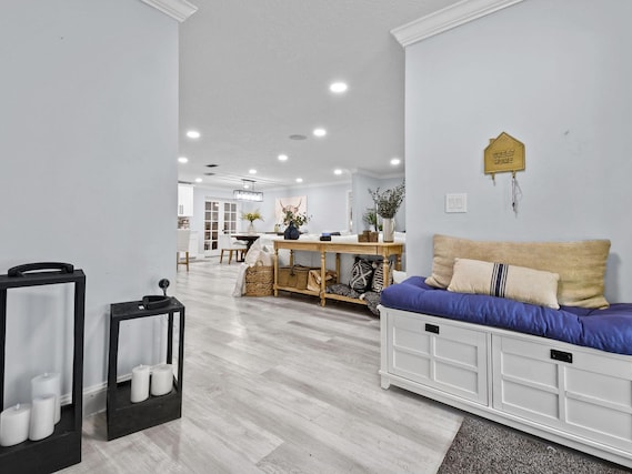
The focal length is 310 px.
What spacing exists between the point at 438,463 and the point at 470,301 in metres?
0.73

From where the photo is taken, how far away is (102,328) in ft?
5.43

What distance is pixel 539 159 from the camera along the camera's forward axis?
1.80m

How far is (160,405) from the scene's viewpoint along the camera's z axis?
155 centimetres

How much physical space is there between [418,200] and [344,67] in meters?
1.43

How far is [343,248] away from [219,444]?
2634 millimetres

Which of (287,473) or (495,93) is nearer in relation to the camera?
(287,473)

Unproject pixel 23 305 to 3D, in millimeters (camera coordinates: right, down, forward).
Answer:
(-1327, 313, 1419)

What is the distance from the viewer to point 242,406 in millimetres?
1705

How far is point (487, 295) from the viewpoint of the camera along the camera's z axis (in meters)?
1.60

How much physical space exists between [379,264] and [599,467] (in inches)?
105

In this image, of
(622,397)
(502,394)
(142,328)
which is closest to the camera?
(622,397)

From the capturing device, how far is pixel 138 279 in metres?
1.78

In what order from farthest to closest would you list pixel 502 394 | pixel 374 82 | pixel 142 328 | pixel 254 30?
pixel 374 82 > pixel 254 30 > pixel 142 328 > pixel 502 394

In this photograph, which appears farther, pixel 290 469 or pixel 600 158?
pixel 600 158

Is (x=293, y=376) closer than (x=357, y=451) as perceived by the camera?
No

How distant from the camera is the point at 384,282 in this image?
352 centimetres

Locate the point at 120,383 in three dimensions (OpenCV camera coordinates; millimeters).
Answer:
(-1056, 793, 1682)

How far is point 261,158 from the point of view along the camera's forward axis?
6.31m

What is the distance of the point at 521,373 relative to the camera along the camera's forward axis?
1.42 m

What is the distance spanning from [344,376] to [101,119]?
207 centimetres

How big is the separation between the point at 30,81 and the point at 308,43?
5.76 feet

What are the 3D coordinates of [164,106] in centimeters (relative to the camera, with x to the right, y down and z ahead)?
(-92, -80, 189)
